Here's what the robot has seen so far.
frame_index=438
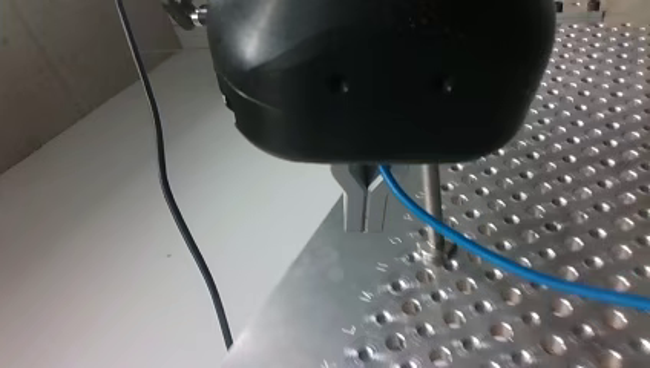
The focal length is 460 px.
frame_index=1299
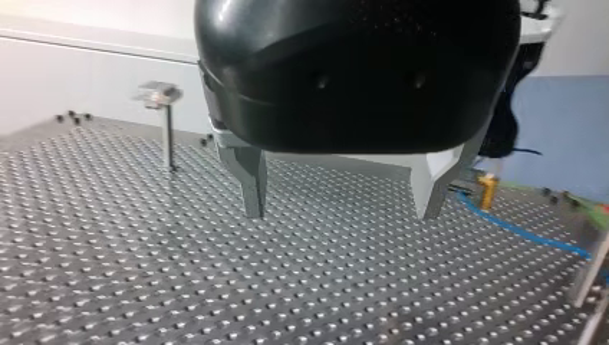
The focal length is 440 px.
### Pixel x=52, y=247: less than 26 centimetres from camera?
No

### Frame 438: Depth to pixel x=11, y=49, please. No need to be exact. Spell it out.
Two hundred fourteen centimetres

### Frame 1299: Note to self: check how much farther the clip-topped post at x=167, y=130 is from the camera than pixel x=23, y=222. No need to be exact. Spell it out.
Thirteen centimetres

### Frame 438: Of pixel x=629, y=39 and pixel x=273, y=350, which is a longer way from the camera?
Pixel x=629, y=39

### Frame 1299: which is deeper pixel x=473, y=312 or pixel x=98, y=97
Pixel x=98, y=97

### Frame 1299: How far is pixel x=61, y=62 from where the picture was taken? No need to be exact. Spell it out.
One hundred twenty-one centimetres

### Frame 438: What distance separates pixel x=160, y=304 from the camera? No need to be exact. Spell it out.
One hundred twenty-two centimetres

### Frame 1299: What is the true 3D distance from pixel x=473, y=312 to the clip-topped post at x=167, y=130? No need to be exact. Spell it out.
Forty-one centimetres

